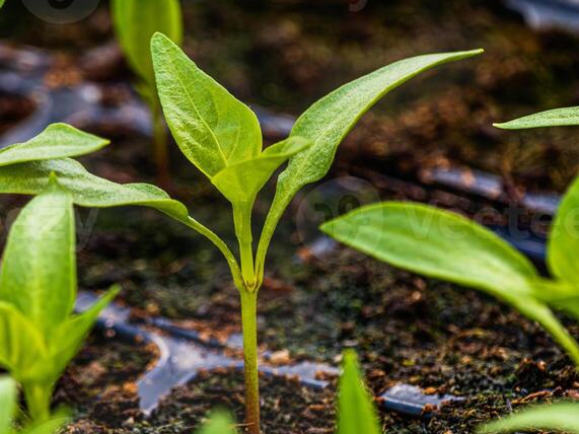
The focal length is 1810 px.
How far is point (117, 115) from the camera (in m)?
0.383
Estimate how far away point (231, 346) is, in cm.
31.8
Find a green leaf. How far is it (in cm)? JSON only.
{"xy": [73, 186], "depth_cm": 26.8}
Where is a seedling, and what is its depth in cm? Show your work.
Location: (249, 164)
Endpoints: (249, 432), (347, 83)
Apparent size = sqrt((347 - 249)**2 + (432 - 83)**2) = 362 px
True size ~ 5.5 cm
Distance from the camera = focal length * true size / apparent size = 1810 * 5.5 / 362 = 27.5 cm
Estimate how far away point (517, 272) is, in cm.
25.1
